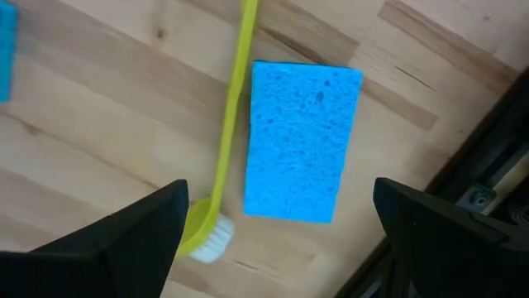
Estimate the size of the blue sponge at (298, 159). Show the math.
Physical size ≈ 10.2 cm
Endpoints: (293, 219), (308, 64)
Size in pixels = √((308 - 293)² + (219 - 64)²) = 156 px
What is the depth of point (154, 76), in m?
0.167
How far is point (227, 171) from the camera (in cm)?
18.8
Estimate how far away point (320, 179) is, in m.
0.174
